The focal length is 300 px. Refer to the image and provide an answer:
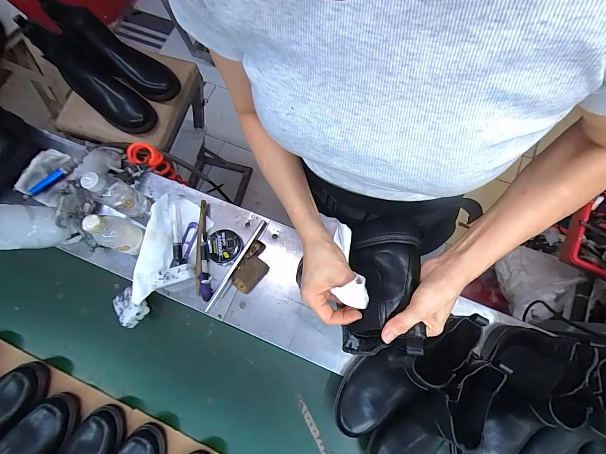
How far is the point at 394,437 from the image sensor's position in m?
0.464

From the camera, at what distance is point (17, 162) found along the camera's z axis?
70.3 cm

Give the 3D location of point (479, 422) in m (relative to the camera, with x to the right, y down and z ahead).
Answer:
(0.237, 0.262, 0.373)

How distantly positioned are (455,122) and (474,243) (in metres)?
0.186

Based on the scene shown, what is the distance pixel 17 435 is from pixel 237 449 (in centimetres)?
39.3

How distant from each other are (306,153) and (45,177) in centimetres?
71.2

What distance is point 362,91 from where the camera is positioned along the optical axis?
0.222 metres

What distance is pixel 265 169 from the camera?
1.382 feet

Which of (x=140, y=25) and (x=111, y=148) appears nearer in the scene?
(x=111, y=148)

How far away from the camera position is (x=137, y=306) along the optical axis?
1.940 ft

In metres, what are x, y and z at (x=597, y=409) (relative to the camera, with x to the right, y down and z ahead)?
(0.397, 0.246, 0.365)

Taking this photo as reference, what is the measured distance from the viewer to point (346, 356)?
1.829 feet

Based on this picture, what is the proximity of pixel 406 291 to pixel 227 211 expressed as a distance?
1.440 feet

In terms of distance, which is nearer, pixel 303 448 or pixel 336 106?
pixel 336 106

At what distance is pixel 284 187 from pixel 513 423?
500 mm

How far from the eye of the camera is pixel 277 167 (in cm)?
41.3

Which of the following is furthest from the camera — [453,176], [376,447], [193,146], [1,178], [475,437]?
[193,146]

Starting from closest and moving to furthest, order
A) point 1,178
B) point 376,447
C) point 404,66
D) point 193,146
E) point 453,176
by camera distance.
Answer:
point 404,66, point 453,176, point 376,447, point 1,178, point 193,146

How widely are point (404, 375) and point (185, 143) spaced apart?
3.570 ft

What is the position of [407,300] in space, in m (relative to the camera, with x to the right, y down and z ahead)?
(0.129, 0.090, 0.352)

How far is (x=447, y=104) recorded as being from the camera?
0.646ft

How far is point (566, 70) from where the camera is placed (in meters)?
0.159

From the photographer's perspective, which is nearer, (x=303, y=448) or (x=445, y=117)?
(x=445, y=117)
